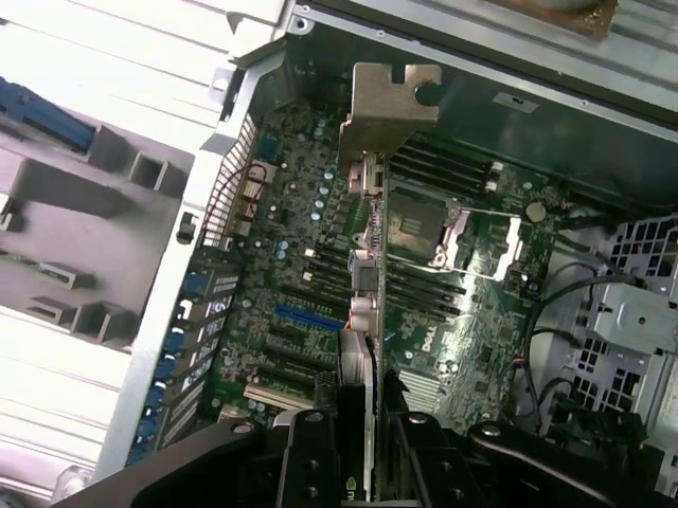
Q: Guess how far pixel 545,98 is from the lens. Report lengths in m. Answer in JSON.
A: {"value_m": 0.267}
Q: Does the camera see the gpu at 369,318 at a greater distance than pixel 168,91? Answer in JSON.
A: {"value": false}
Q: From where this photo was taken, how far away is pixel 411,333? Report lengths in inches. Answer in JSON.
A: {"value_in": 16.0}
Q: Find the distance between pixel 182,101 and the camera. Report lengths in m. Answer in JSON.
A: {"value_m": 0.428}
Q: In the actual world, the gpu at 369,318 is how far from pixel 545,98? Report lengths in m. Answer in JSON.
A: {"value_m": 0.209}
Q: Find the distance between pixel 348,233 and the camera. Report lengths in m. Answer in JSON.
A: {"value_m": 0.407}
